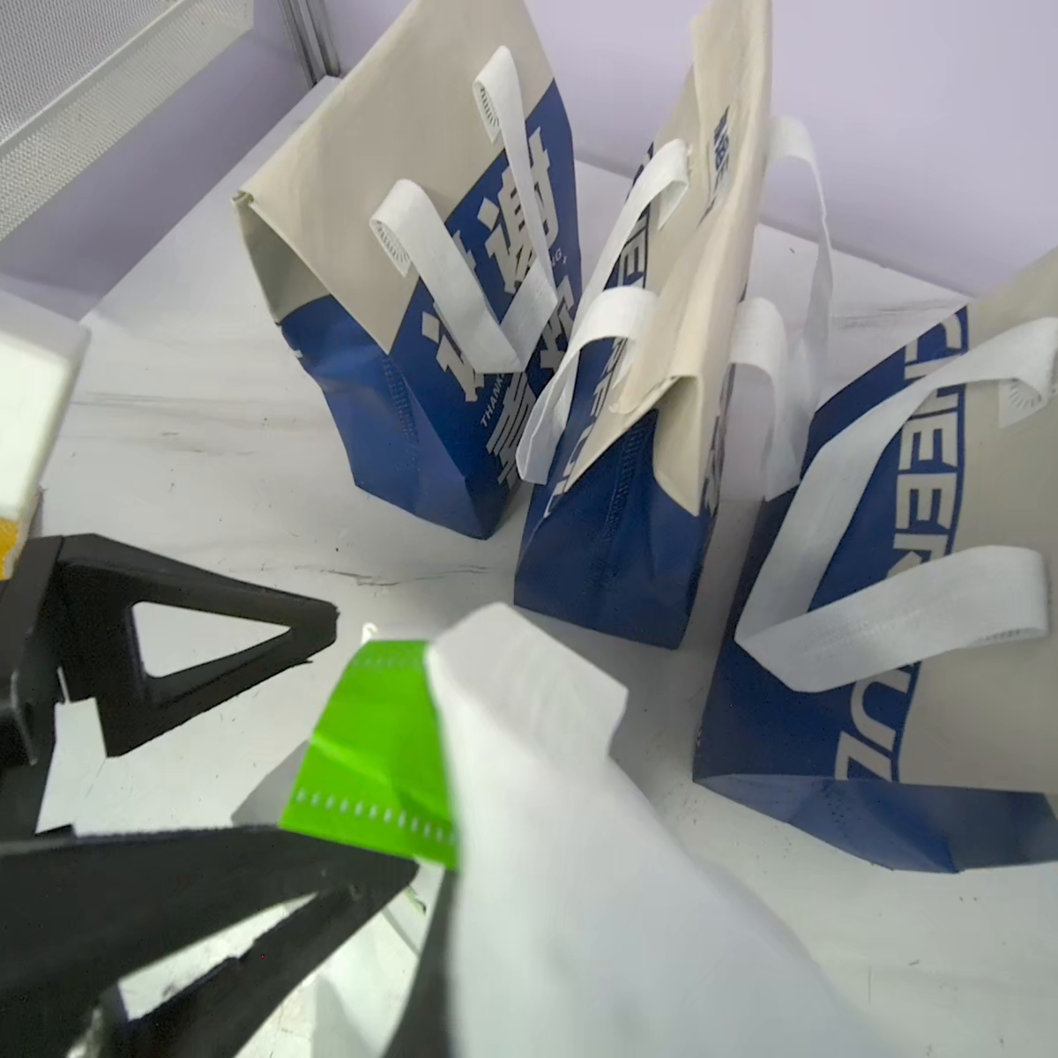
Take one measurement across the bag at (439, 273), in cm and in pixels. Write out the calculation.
True size ≈ 23.1 cm
Edge pixels: (362, 61), (516, 482)
Apparent size = √((516 − 362)² + (482 − 61)²) = 448 px
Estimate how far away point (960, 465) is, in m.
0.226
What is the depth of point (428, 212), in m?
0.266
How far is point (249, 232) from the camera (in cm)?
23.6
